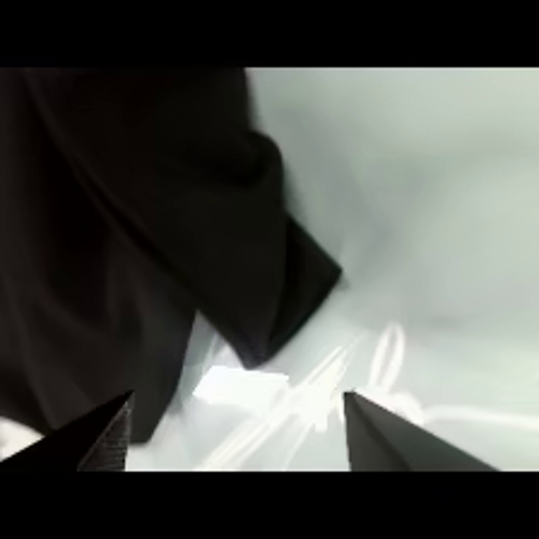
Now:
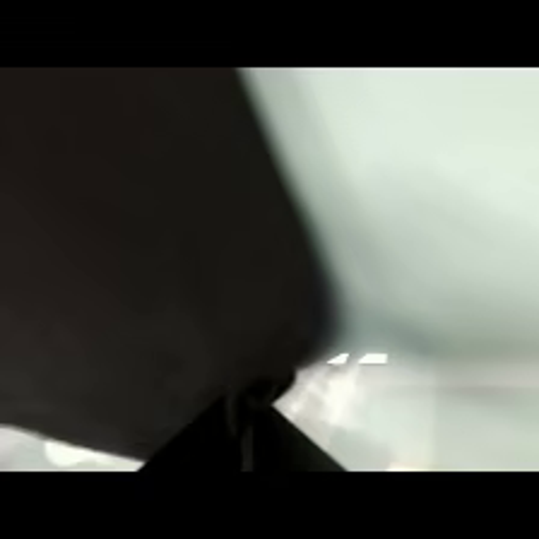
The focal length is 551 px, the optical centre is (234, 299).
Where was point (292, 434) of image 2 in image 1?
on the gripper
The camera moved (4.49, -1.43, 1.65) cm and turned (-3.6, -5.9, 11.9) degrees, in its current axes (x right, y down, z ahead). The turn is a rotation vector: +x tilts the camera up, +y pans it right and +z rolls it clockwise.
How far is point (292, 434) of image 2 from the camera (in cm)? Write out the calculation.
In image 1: it moves with the camera, so can't triangulate
Estimated depth ≈ 15.4 cm
